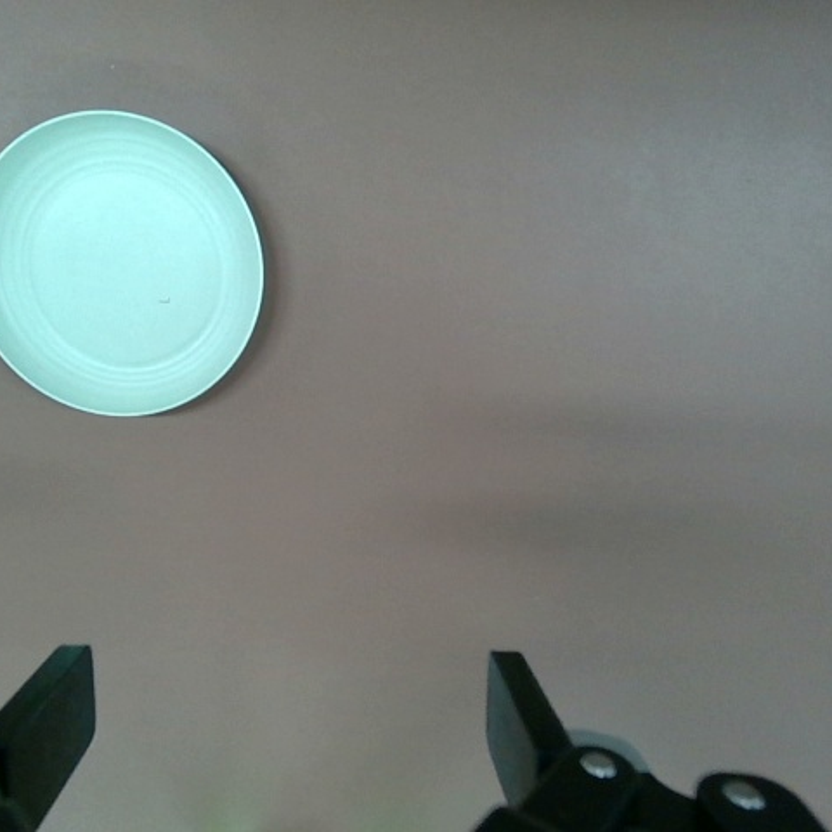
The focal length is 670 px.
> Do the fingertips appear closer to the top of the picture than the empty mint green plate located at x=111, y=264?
no
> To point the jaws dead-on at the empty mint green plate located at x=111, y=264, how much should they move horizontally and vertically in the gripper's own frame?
6.5 inches to the left / 5.4 inches up
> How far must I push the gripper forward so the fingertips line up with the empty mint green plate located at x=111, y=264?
roughly 15.0 inches
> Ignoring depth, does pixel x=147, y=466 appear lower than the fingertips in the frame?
no
